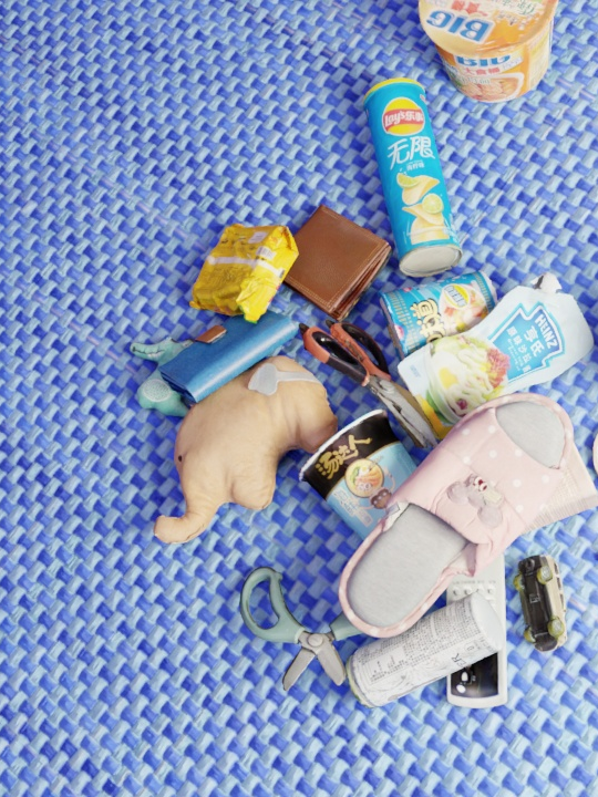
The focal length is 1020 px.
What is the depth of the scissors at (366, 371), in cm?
101.5
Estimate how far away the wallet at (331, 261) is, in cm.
111.0
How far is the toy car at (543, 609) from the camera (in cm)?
96.9
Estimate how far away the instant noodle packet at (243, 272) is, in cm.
109.8
